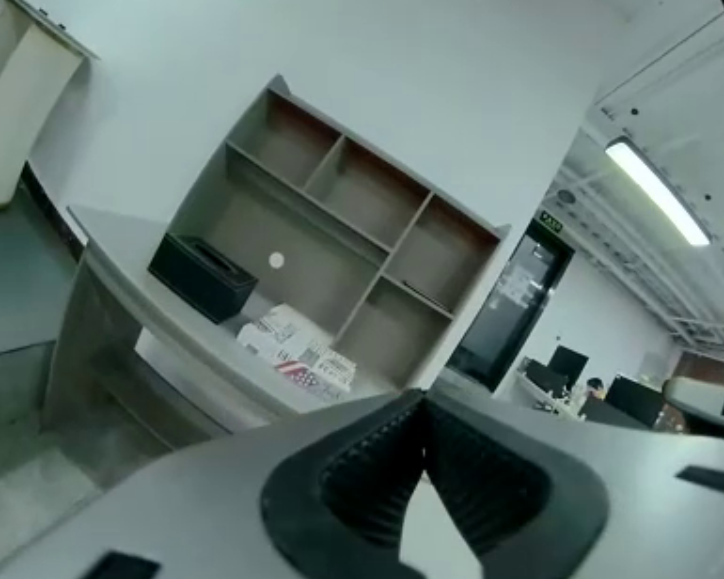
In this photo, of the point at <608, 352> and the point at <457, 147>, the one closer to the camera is the point at <457, 147>.
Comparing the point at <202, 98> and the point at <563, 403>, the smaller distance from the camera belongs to the point at <202, 98>.
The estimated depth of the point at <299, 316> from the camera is 92.1 centimetres.
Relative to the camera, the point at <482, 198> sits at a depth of 86.8 centimetres.
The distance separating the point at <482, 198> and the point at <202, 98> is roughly 113.9 centimetres.
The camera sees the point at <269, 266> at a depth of 94.5 centimetres.
